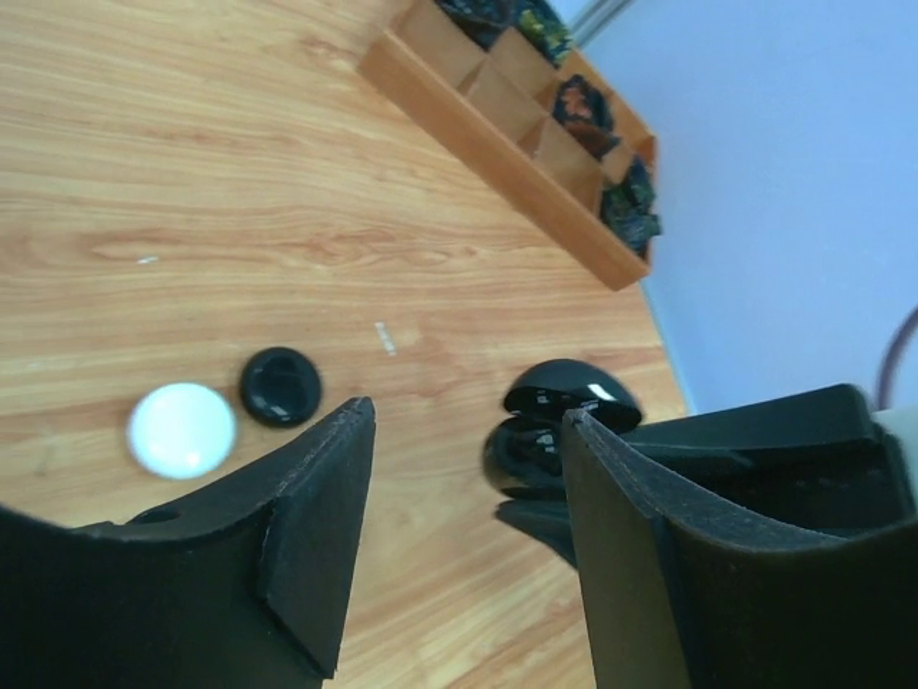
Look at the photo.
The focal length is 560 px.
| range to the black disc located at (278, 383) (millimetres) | 318 |
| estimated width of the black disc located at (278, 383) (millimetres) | 45 |
